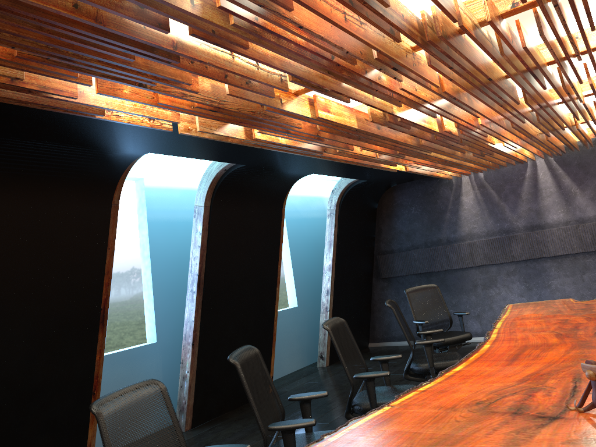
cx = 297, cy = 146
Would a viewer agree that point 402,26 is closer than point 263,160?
Yes

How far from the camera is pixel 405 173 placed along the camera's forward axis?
8812 mm

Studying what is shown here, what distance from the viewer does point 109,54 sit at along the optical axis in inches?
104

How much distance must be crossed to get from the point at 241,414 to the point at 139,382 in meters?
4.33

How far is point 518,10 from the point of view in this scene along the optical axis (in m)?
3.28

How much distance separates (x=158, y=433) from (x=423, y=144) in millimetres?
4338

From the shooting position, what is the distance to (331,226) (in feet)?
30.1

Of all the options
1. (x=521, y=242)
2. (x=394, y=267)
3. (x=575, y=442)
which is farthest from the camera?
(x=394, y=267)

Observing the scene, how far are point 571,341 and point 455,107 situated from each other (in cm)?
226

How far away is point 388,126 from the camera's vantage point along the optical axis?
195 inches

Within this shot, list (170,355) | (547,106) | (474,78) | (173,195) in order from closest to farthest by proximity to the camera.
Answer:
(474,78) → (547,106) → (170,355) → (173,195)

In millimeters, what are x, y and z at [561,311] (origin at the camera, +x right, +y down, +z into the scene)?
(2966, 1845, 5735)

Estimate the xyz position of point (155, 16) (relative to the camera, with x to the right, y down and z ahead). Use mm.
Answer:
(-691, -633, 2479)

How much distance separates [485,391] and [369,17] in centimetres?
233

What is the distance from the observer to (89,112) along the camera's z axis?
3.43 meters

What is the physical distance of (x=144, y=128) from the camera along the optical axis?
4.31 m

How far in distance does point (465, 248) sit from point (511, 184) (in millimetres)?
1430

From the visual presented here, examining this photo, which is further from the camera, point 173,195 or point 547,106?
point 173,195

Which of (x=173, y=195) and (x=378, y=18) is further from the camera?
(x=173, y=195)

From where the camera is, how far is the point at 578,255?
838 cm

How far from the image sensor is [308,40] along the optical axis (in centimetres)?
284

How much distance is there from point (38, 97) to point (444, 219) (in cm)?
805

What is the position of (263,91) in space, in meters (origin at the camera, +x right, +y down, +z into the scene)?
(-0.24, -0.39, 3.57)
